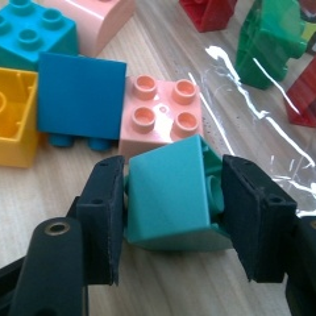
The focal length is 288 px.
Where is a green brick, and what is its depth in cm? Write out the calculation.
Pixel: (267, 40)
Opposite edges: (238, 44), (307, 44)
Apparent span = 307 - 238 = 69 px
Physical span ≈ 3.3 cm
Depth = focal length * physical span / apparent span = 288 * 3.3 / 69 = 13.8 cm
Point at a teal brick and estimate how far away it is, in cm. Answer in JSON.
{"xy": [170, 194], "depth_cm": 8.0}
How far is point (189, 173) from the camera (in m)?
0.079
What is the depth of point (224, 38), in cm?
16.8
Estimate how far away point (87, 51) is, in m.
0.143
